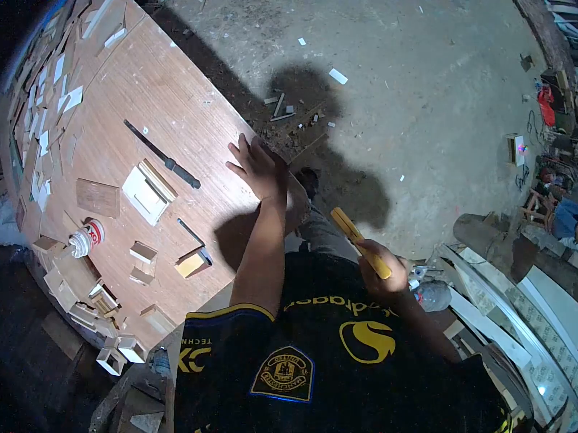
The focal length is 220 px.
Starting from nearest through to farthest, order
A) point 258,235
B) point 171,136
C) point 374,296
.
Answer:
point 374,296, point 258,235, point 171,136

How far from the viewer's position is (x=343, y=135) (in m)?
1.236

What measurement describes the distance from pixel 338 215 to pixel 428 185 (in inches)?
54.61

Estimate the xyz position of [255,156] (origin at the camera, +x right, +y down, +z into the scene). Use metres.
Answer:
(-0.074, -0.128, 0.465)

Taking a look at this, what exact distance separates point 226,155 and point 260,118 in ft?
2.551

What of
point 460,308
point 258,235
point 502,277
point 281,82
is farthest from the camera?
point 460,308

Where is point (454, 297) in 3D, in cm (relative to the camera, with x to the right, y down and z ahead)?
(153.3, 76.3, 154.9)

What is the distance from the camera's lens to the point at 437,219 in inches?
59.01

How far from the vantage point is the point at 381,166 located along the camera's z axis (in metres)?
1.311

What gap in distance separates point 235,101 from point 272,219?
3.310ft

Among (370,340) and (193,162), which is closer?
(370,340)

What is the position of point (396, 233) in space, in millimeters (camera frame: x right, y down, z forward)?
(771, 119, 1476)

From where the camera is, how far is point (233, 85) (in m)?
1.102

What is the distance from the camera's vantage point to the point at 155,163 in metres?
0.491

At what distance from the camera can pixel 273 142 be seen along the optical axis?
1214 mm

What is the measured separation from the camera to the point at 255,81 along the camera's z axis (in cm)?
109.3

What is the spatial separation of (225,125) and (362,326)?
49.5 centimetres

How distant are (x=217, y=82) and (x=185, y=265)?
106.8 centimetres

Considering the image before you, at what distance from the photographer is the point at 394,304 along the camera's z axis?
12.79 inches

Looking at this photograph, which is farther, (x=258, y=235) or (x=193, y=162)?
(x=193, y=162)

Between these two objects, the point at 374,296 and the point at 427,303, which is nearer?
the point at 374,296

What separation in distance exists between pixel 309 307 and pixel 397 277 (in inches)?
5.74

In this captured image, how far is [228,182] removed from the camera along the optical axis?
53.1 centimetres
